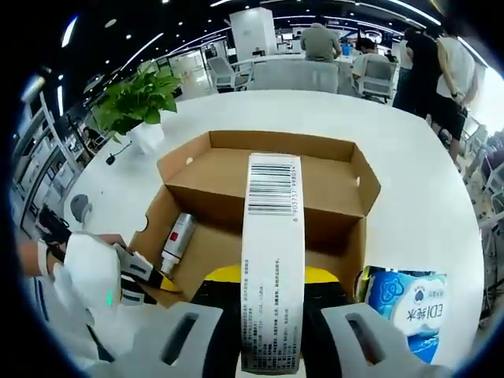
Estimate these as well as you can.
Query: Pulling the plant @ (135, 101) to centre it in the picture: is the trailing edge its right or left side?
Result: left
Query: Leaving out the nearer of the plant @ (135, 101) and the barcode @ (270, 197) to the camera, is the barcode @ (270, 197) the one left?
Result: no
Query: Advising a photographer using on-camera flash on two matching objects: which risks being overexposed, the plant @ (135, 101) or the barcode @ (270, 197)?
Result: the barcode
